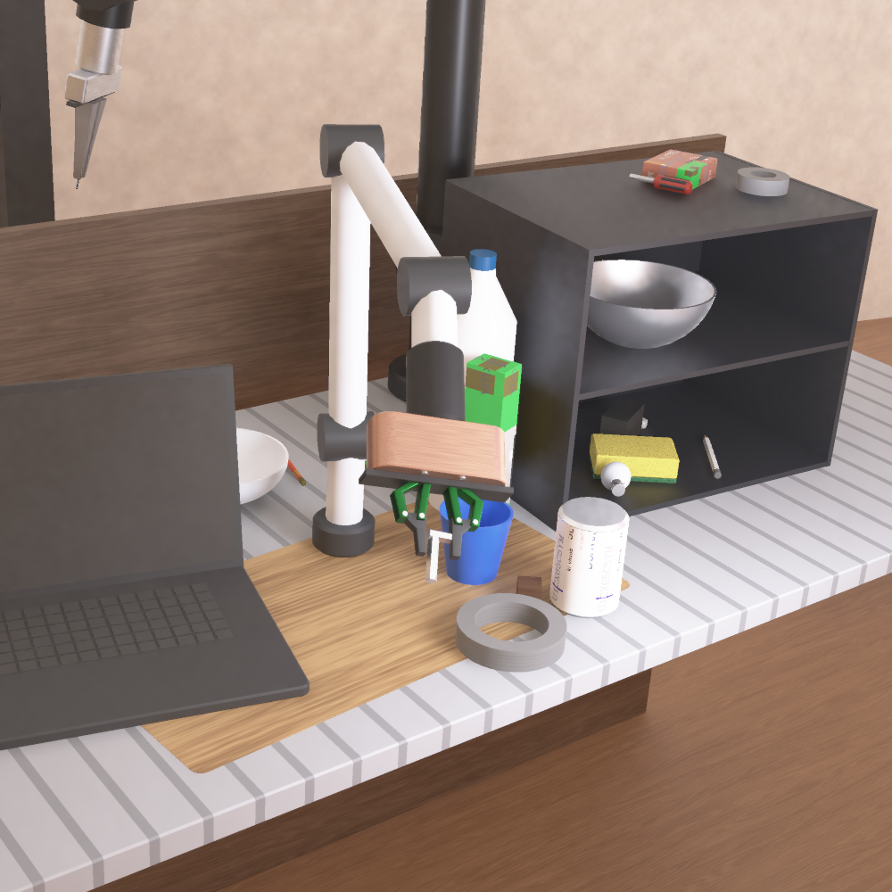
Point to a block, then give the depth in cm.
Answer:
(623,418), 197.9 cm

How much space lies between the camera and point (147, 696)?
4.647ft

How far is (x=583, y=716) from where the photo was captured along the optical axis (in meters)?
2.897

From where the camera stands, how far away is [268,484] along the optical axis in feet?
5.793

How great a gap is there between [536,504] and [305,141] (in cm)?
243.9

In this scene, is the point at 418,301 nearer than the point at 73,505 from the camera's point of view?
Yes

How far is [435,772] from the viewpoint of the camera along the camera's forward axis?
2698 mm

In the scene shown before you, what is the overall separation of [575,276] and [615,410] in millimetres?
374

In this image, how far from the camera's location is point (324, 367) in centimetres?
220.6

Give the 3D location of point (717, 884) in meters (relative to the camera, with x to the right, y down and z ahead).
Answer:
(0.456, 0.736, 2.570)

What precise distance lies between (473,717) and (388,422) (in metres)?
0.321

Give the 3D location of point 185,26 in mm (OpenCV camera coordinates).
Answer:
(-641, -1035, 3773)

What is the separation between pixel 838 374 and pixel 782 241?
19.0 centimetres

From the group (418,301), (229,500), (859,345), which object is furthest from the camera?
(859,345)

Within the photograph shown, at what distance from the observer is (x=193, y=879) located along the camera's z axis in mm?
2437

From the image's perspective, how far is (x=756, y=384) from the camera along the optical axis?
2080 mm

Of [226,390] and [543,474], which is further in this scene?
[543,474]

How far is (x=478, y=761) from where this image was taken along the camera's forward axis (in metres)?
2.758

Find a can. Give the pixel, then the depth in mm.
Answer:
(589, 557), 1578 mm
